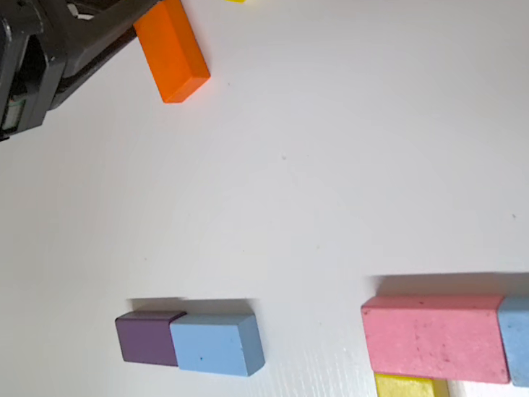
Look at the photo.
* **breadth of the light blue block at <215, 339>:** 3.1cm
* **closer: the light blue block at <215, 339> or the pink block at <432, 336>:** the pink block
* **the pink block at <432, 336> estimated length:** 5.6cm
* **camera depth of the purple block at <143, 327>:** 30.8cm
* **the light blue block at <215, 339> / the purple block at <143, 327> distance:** 6.3cm
